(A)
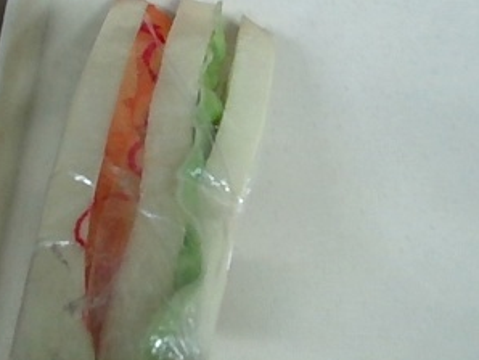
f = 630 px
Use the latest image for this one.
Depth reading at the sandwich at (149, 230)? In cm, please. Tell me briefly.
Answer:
12.8 cm from the camera.
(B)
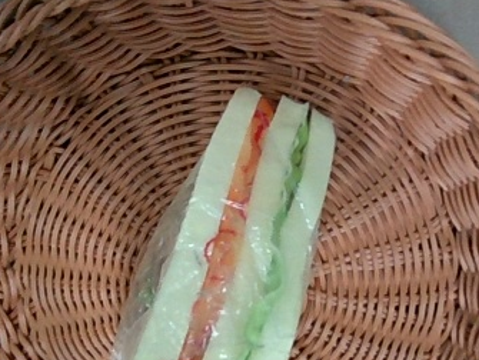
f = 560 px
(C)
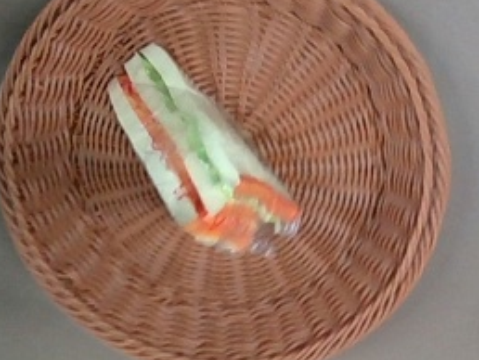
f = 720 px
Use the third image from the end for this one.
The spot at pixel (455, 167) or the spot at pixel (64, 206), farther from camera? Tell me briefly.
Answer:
It would be the spot at pixel (455, 167).
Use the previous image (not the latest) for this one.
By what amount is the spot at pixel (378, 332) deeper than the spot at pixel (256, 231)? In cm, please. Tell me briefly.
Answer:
By about 5.9 cm.
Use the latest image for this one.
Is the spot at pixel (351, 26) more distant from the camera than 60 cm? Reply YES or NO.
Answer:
NO.
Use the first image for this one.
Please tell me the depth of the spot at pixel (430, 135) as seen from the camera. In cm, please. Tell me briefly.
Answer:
Its depth is about 21.6 cm.
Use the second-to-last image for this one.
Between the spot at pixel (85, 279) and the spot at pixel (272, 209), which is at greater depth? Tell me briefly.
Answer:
Farther: the spot at pixel (85, 279)
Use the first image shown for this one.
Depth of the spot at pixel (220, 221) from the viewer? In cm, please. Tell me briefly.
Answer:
About 14.1 cm from the camera.
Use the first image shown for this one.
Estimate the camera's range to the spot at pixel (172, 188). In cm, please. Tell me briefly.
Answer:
Somewhere near 13.5 cm.
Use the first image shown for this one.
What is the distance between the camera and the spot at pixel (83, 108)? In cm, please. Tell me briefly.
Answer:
Looks like 14.6 cm.
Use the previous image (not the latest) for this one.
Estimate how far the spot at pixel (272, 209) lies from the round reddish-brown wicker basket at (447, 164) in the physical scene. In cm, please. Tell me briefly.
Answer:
Roughly 8.2 cm.
